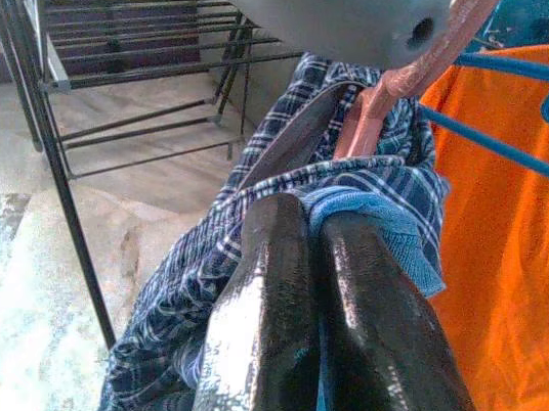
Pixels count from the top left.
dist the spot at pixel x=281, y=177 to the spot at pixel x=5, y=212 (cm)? About 111.2cm, straight-line.
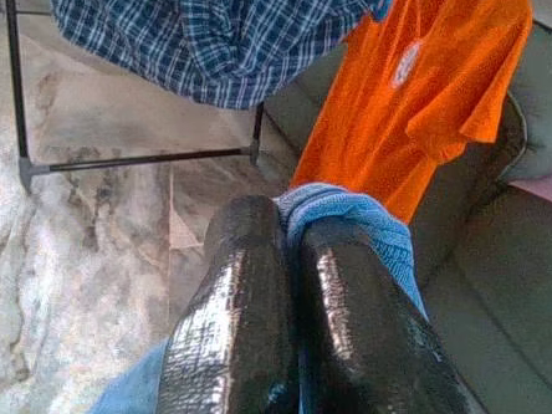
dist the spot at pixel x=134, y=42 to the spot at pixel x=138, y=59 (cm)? About 1.9cm, straight-line.
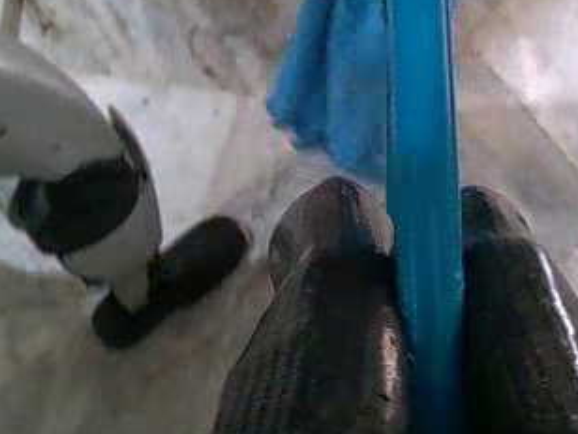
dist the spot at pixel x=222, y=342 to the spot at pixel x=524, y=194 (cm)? About 35.5cm, straight-line.
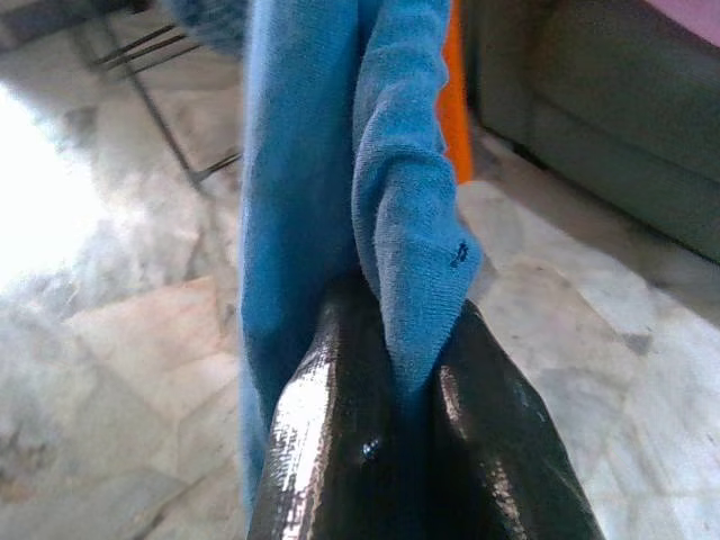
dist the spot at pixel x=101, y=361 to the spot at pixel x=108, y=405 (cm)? About 9.6cm, straight-line.
